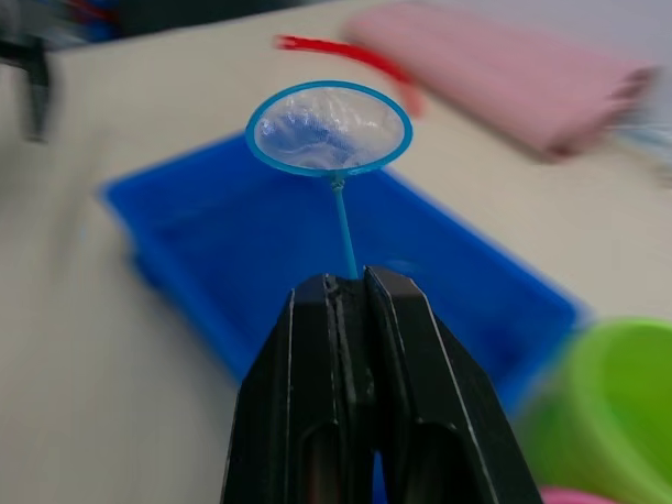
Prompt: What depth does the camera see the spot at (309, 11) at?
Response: 32 inches

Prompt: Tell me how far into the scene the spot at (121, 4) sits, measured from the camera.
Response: 35 inches

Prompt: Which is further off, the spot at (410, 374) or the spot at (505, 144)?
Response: the spot at (505, 144)

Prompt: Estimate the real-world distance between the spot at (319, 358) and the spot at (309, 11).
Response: 34 inches

